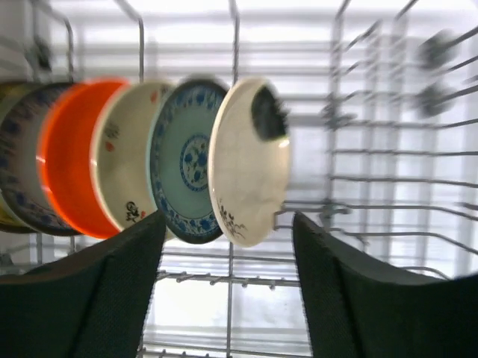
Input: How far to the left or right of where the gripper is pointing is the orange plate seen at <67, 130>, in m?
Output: 0.135 meters to the left
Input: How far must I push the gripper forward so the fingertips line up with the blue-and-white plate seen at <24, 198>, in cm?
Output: 6.5 centimeters
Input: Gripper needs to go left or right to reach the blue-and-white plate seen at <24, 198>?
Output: Left
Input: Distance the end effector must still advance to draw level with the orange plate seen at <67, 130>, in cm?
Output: 9.9 centimeters
